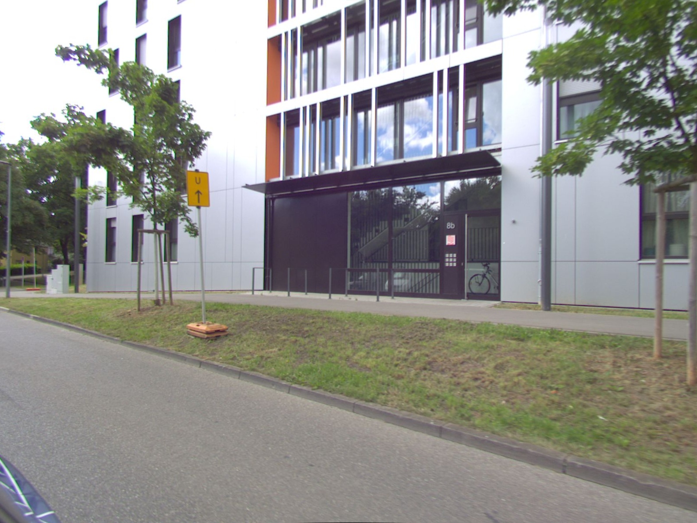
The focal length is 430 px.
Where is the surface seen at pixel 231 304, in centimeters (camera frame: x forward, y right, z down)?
(1048, -282, 100)

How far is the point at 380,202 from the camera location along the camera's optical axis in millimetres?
18653

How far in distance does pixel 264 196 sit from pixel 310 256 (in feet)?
10.1

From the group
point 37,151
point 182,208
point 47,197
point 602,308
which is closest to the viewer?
point 602,308

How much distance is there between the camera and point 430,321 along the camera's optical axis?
23.7ft

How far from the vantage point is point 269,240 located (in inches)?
626

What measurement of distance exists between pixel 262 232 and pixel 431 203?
6.19 m

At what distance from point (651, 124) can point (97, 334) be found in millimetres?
9999

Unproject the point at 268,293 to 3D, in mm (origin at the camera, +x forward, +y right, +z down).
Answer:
(13302, -2420, 961)

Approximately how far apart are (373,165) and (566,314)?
637 cm

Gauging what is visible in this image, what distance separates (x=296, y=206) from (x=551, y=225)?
871 centimetres

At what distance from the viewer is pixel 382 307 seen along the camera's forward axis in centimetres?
930

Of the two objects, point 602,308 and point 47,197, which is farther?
point 47,197

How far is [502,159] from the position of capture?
11.0 metres

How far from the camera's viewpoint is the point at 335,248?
14.2m

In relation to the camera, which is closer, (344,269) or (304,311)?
(304,311)

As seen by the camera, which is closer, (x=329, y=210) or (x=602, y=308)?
(x=602, y=308)

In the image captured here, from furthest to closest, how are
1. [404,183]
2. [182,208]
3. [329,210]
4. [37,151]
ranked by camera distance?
[37,151] → [329,210] → [404,183] → [182,208]

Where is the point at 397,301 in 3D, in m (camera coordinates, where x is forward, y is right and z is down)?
(10.46, 1.19, 0.95)

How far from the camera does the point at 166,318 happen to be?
957cm

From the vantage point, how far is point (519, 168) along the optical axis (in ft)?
35.4

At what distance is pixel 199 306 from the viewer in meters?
10.3

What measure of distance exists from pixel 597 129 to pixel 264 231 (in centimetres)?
1271
